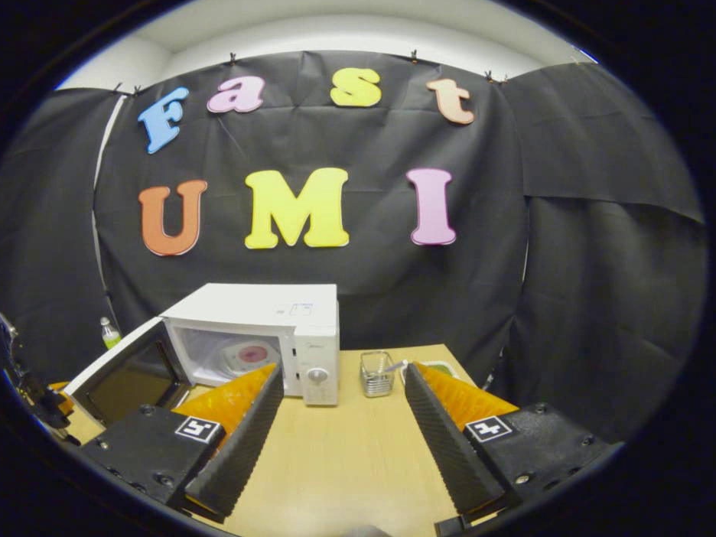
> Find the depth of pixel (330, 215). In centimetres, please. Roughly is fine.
~81 centimetres.
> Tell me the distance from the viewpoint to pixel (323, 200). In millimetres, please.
~801 millimetres.
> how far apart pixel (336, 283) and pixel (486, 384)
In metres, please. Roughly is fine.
~1.08 metres.
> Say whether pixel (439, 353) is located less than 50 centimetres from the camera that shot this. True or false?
False.
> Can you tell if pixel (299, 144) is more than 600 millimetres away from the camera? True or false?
True.
